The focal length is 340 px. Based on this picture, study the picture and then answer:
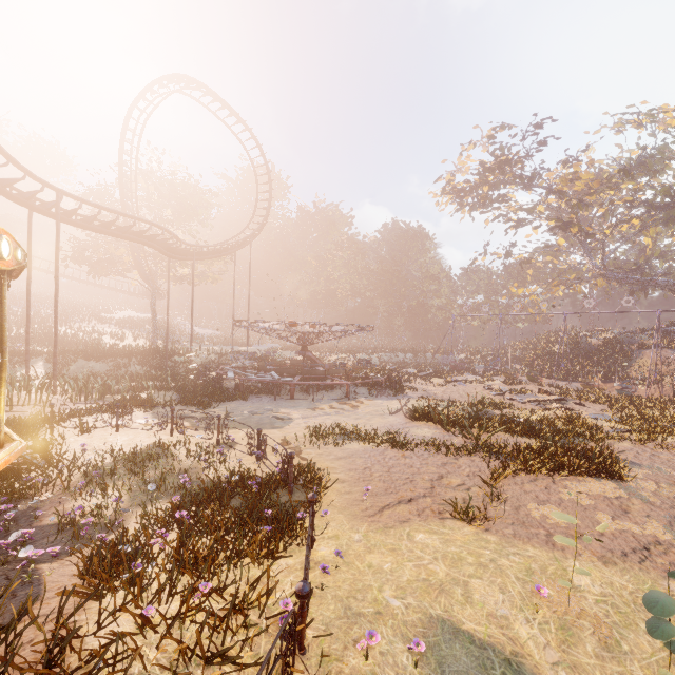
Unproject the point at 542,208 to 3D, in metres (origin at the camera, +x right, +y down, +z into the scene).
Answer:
(27.22, -17.14, 44.78)

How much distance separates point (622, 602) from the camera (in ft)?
16.1

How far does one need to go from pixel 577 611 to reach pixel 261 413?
39.7ft

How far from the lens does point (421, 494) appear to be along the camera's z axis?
7758 millimetres

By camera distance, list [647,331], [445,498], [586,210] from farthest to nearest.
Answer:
1. [647,331]
2. [586,210]
3. [445,498]

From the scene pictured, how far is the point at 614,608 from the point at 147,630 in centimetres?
610

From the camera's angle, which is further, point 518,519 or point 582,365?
point 582,365

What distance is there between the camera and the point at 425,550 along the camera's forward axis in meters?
5.74

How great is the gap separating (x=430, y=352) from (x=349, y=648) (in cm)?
4411

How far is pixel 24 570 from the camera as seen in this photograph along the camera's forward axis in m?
4.97

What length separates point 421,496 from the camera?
7.65m

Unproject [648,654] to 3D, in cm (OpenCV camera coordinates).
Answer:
(389, 397, 423)

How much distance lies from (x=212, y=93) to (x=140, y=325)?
106 ft

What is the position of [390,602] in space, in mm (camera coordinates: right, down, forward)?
(717, 3570, 4543)

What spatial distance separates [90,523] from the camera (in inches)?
241

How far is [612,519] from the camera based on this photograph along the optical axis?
7.01 meters

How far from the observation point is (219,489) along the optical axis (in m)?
7.40

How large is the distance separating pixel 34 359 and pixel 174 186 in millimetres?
19195

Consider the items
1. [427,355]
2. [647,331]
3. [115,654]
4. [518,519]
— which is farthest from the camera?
[427,355]

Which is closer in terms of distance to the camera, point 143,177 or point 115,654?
point 115,654

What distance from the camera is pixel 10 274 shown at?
21.4 feet

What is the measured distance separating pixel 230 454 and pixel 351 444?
152 inches

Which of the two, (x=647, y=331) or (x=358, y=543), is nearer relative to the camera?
(x=358, y=543)
